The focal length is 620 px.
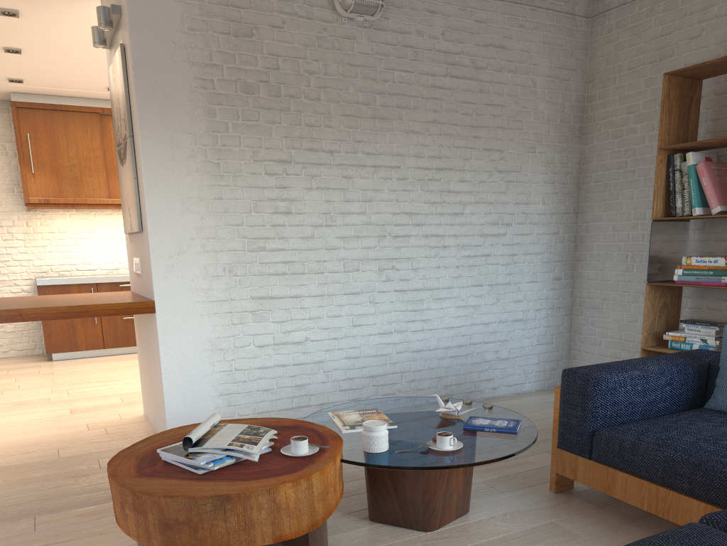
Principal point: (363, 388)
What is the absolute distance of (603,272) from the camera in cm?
483

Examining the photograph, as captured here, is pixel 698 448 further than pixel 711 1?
No

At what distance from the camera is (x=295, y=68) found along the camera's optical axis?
12.2ft

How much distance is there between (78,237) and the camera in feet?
24.0

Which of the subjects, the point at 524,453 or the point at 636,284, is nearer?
the point at 524,453

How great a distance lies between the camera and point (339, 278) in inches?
162

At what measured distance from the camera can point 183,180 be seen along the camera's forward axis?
3.54 m

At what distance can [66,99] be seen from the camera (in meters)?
6.64

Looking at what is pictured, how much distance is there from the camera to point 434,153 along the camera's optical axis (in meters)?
4.26

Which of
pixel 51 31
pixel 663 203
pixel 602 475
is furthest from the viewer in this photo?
pixel 51 31

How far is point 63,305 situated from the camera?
3423 mm

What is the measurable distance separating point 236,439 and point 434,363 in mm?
2523

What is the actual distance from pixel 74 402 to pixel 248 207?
2.46 m

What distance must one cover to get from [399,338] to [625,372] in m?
1.86

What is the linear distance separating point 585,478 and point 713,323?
1663 millimetres

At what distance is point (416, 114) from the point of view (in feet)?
13.6

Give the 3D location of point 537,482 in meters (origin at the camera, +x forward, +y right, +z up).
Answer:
(3.19, 0.90, -0.48)

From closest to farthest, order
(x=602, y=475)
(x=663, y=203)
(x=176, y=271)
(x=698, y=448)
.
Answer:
1. (x=698, y=448)
2. (x=602, y=475)
3. (x=176, y=271)
4. (x=663, y=203)

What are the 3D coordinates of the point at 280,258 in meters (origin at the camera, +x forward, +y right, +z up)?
(3.89, -0.52, 0.82)

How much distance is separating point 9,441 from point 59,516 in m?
1.50

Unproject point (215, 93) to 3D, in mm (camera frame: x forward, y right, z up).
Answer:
(3529, -844, 1680)

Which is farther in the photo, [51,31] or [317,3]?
[51,31]

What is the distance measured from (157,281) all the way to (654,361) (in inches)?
107
